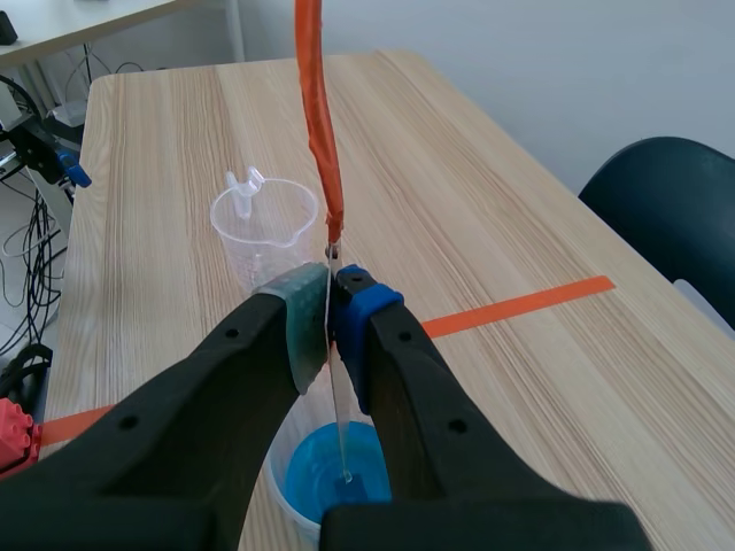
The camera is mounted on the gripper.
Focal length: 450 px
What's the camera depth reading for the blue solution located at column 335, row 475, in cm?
31.4 cm

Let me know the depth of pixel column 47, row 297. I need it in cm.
123.0 cm

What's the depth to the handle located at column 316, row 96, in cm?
10.4 cm

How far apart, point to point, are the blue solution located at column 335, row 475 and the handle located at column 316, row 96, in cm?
27.9 cm

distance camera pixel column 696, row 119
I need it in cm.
78.8 cm

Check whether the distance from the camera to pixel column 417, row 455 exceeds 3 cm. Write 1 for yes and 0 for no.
1

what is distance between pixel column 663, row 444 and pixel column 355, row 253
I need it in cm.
32.7 cm

